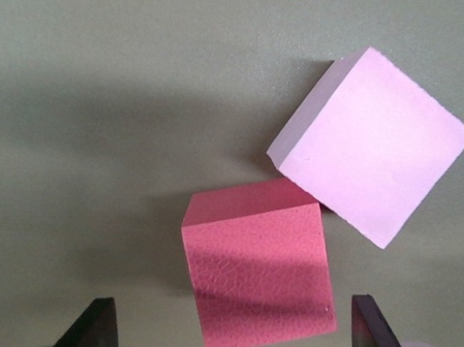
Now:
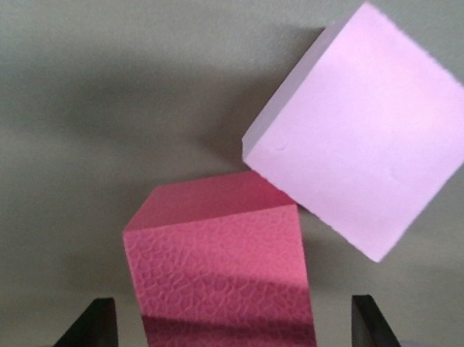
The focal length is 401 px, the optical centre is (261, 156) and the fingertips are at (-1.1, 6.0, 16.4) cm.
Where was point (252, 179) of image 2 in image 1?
[277, 185]
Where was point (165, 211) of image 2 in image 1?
[211, 210]
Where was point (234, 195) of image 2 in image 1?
[265, 198]
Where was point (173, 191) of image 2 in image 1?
[210, 197]
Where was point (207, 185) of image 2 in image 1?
[240, 191]
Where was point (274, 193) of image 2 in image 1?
[300, 194]
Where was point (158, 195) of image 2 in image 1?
[199, 199]
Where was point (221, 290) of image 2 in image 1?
[259, 273]
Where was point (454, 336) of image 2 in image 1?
[446, 321]
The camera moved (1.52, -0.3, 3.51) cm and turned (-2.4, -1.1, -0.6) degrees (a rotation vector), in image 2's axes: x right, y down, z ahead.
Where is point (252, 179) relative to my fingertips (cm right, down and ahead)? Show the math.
In image 1: (277, 185)
Lens distortion: small
Without the rotation = (277, 185) rotated by (2.4, 1.1, 0.6) degrees = (284, 168)
Disparity in x = 284 − 252 = 32 px
Pixels from centre = 284 − 261 = 23 px
Depth = (focal length × move right − pixels from centre × move ahead) ÷ disparity = (401 × 1.52 − 23 × 3.51) ÷ 32 = (609.52 − 80.73) ÷ 32 = 528.79 ÷ 32 = 16.5 cm
Right of the camera = (x − centre x) × depth ÷ focal length = (252 − 261) × 16.5 ÷ 401 = -0.4 cm
Down from the camera = (y − centre y) × depth ÷ focal length = (179 − 156) × 16.5 ÷ 401 = 0.9 cm
From the fingertips = (right, down, depth) − fingertips = (-0.4, 0.9, 16.5) − (-1.1, 6.0, 16.4) = (0.7, -5.1, 0.1) cm
Would closing now pinch that exact spot? no
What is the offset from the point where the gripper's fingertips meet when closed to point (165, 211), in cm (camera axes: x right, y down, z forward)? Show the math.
In image 1: (211, 210)
Lens distortion: small
Without the rotation = (211, 210) rotated by (2.4, 1.1, 0.6) degrees = (219, 192)
Disparity in x = 219 − 165 = 54 px
Pixels from centre = 219 − 261 = -42 px
Depth = (focal length × move right − pixels from centre × move ahead) ÷ disparity = (401 × 1.52 − (-42) × 3.51) ÷ 54 = (609.52 − (-147.42)) ÷ 54 = 756.94 ÷ 54 = 14.0 cm
Right of the camera = (x − centre x) × depth ÷ focal length = (165 − 261) × 14.0 ÷ 401 = -3.4 cm
Down from the camera = (y − centre y) × depth ÷ focal length = (211 − 156) × 14.0 ÷ 401 = 1.9 cm
From the fingertips = (right, down, depth) − fingertips = (-3.4, 1.9, 14.0) − (-1.1, 6.0, 16.4) = (-2.3, -4.1, -2.4) cm
Would closing now pinch that exact spot? no
